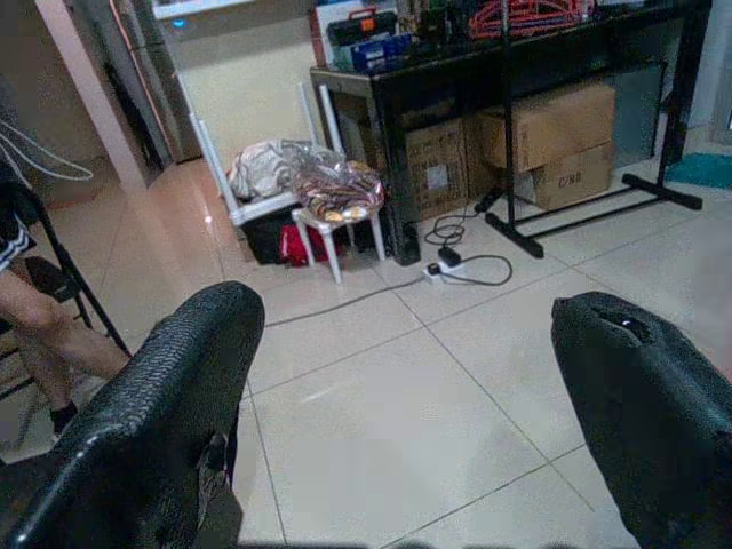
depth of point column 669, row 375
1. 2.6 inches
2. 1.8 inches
1
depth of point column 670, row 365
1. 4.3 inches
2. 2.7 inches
2
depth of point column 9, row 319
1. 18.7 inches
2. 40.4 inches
2
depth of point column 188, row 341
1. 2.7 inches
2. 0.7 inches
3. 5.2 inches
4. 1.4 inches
1
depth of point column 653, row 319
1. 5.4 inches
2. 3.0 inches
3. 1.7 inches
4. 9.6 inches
2
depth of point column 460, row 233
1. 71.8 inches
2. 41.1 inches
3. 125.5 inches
1
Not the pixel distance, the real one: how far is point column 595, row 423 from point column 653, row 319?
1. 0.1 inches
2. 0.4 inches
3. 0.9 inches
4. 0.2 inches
3
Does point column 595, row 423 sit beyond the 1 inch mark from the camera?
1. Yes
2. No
1
